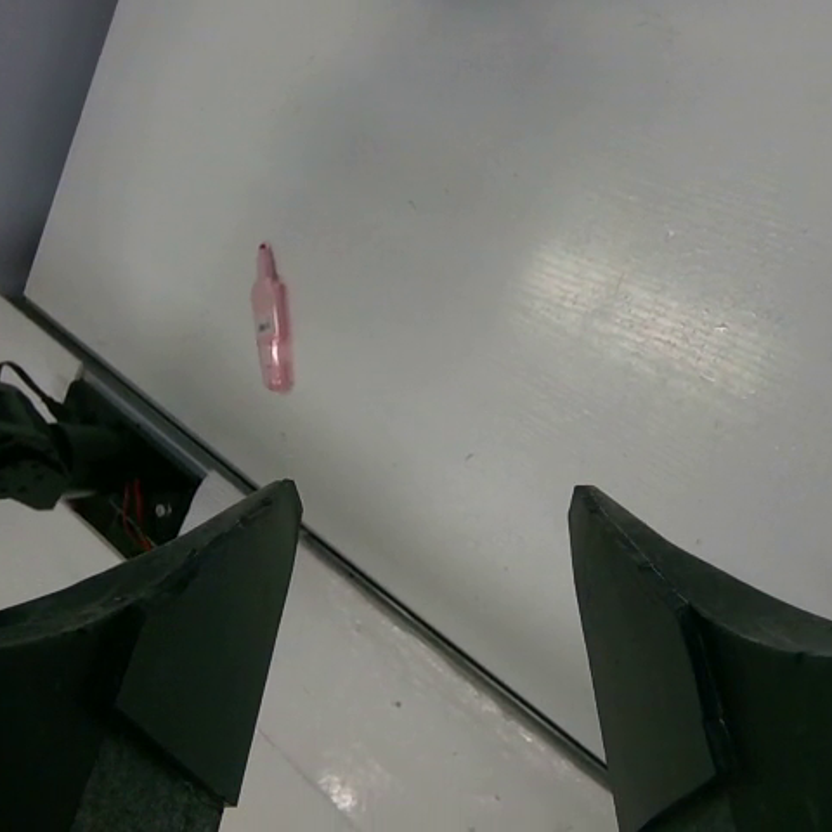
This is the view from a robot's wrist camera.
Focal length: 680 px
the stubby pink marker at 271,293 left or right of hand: left
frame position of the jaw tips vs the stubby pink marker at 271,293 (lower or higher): lower
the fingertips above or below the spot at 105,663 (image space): above
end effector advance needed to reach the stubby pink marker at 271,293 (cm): 32.1
